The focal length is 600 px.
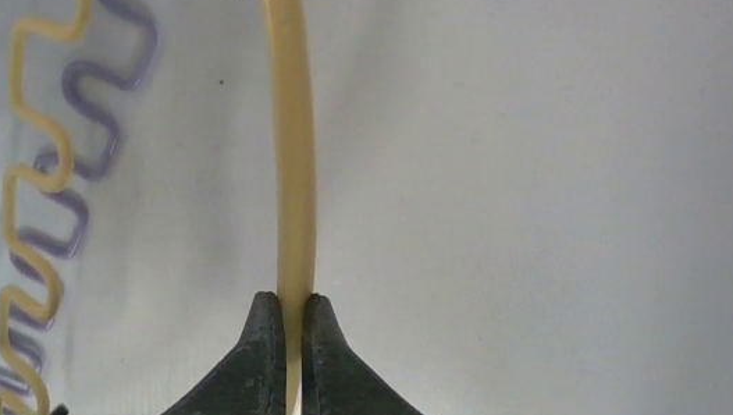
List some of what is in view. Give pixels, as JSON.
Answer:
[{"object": "yellow hanger", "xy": [291, 110]}]

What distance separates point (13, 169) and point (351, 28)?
0.565ft

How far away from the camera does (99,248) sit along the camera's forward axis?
11.04 inches

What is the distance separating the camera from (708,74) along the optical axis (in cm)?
23.8

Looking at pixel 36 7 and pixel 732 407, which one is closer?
pixel 36 7

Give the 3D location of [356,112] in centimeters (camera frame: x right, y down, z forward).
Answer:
(-0.5, -3.9, 25.1)

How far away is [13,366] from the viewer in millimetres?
310

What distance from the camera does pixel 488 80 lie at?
24.3cm

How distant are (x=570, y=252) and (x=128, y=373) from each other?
22.8cm

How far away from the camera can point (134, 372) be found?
304mm

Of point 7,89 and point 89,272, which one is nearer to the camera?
point 7,89

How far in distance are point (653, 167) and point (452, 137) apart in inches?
3.12

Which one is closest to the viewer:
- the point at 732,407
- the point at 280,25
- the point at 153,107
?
the point at 280,25

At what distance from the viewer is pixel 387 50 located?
9.52 inches

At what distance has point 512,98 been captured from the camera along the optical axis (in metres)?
0.245

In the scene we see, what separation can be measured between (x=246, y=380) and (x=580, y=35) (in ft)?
0.651

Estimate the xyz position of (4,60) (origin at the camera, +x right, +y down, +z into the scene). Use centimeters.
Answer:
(-16.0, -6.5, 25.2)

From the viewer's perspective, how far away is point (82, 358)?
30.4cm
